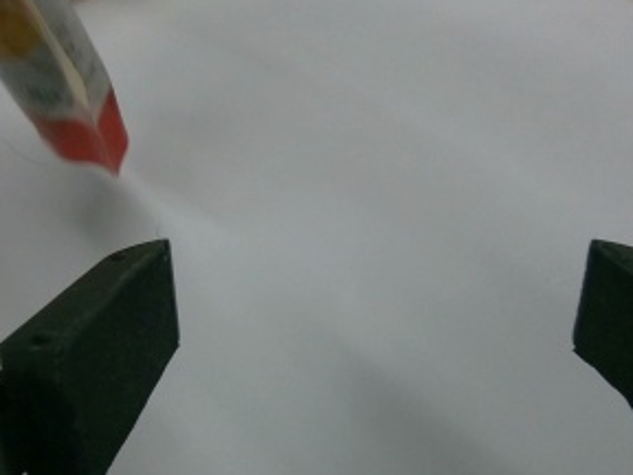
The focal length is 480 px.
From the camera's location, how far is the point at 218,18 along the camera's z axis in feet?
0.992

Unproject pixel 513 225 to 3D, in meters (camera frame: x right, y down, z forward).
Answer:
(0.085, -0.005, 0.202)

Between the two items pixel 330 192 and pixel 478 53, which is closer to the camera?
pixel 330 192

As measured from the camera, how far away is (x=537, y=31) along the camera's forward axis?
0.299m

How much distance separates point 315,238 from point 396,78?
4.81 inches

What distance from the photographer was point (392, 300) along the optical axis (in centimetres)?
18.0

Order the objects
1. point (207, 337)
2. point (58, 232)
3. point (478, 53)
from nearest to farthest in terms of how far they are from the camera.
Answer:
point (207, 337), point (58, 232), point (478, 53)

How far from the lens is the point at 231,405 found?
15.6cm

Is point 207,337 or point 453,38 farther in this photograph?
point 453,38

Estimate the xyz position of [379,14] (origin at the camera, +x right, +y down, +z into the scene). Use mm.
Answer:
(41, -146, 308)

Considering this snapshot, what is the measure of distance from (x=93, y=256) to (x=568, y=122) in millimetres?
236

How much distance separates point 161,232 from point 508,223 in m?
0.147

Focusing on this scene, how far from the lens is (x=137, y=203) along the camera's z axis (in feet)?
0.683

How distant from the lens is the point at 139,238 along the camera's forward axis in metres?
0.197

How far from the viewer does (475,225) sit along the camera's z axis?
0.201 meters

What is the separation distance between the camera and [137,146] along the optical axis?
0.754 ft

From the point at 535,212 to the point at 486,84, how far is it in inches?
3.70

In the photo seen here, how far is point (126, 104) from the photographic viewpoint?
24.8 centimetres

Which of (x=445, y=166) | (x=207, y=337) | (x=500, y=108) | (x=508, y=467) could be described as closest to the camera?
(x=508, y=467)

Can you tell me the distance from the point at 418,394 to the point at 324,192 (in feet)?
0.313

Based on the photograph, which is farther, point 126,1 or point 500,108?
point 126,1

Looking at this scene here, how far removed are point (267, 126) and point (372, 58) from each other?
85mm

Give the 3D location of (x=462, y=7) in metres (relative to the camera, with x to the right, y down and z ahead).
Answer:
(0.099, -0.155, 0.316)
